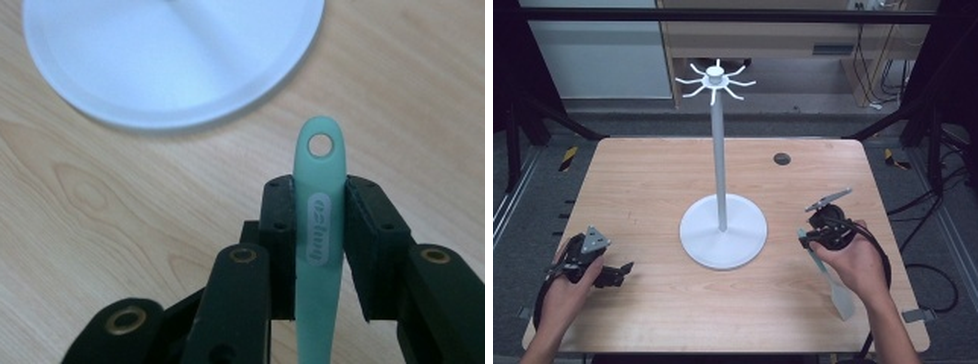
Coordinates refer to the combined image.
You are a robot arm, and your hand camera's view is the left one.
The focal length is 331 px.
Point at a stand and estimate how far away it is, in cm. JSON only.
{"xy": [170, 52], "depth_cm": 21.7}
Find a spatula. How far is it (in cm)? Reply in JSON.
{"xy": [319, 220], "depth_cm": 9.8}
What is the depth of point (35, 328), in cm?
18.6
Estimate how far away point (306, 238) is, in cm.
10.0
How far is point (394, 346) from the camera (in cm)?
17.8
